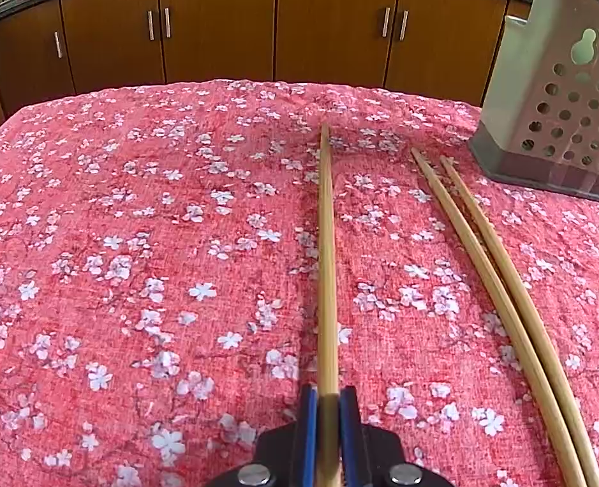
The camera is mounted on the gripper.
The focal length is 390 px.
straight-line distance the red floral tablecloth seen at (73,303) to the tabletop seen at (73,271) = 0.8 inches.
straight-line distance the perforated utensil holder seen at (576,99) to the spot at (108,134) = 12.6 inches.
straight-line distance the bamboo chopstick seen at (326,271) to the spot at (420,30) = 50.0 inches.
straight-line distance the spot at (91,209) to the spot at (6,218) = 2.6 inches.
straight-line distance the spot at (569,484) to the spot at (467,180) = 7.3 inches.
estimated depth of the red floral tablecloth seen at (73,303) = 5.9 inches.
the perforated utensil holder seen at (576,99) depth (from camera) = 7.4 inches.
